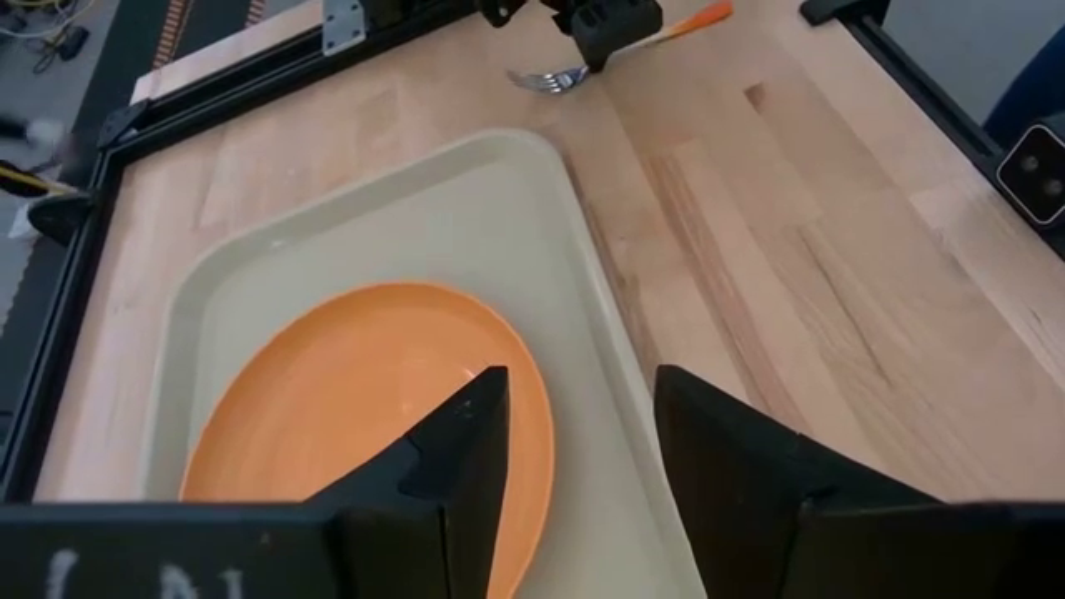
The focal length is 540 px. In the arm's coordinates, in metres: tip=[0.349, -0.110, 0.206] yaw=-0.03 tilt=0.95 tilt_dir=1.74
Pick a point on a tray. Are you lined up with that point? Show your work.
Tray: at (468, 222)
Going straight down, the gripper lands at: (666, 553)
Offset right in the image ≈ -0.125 m
Offset up in the image ≈ 0.250 m
Image right, in the arm's axes = (cos(yaw), sin(yaw)) = (cos(-0.03), sin(-0.03)) = (1.000, -0.030)
Image up, in the arm's axes = (-sin(yaw), cos(yaw)) = (0.030, 1.000)
Move = offset right × image right + offset up × image up = -0.125 × (1.000, -0.030) + 0.250 × (0.030, 1.000) = (-0.117, 0.254) m
New position = tip + move = (0.349, -0.110) + (-0.117, 0.254) = (0.232, 0.144) m
Length of the move = √((-0.117)² + 0.254²) = 0.280 m
Lined up (within 0.02 m)? 0.280 ≥ 0.02, so no
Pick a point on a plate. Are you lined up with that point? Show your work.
Plate: at (375, 356)
Going straight down, the gripper lands at: (666, 553)
Offset right in the image ≈ -0.187 m
Offset up in the image ≈ 0.135 m
Image right, in the arm's axes = (cos(yaw), sin(yaw)) = (cos(-0.03), sin(-0.03)) = (1.000, -0.030)
Image up, in the arm's axes = (-sin(yaw), cos(yaw)) = (0.030, 1.000)
Move = offset right × image right + offset up × image up = -0.187 × (1.000, -0.030) + 0.135 × (0.030, 1.000) = (-0.183, 0.141) m
New position = tip + move = (0.349, -0.110) + (-0.183, 0.141) = (0.166, 0.031) m
Length of the move = √((-0.183)² + 0.141²) = 0.231 m
Lined up (within 0.02 m)? 0.231 ≥ 0.02, so no
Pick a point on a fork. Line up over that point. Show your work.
Fork: at (556, 82)
Going straight down, the gripper lands at: (666, 553)
Offset right in the image ≈ -0.047 m
Offset up in the image ≈ 0.395 m
Image right, in the arm's axes = (cos(yaw), sin(yaw)) = (cos(-0.03), sin(-0.03)) = (1.000, -0.030)
Image up, in the arm's axes = (-sin(yaw), cos(yaw)) = (0.030, 1.000)
Move = offset right × image right + offset up × image up = -0.047 × (1.000, -0.030) + 0.395 × (0.030, 1.000) = (-0.035, 0.396) m
New position = tip + move = (0.349, -0.110) + (-0.035, 0.396) = (0.314, 0.286) m
Length of the move = √((-0.035)² + 0.396²) = 0.398 m
Lined up to begin with (within 0.02 m)? 0.398 ≥ 0.02, so no
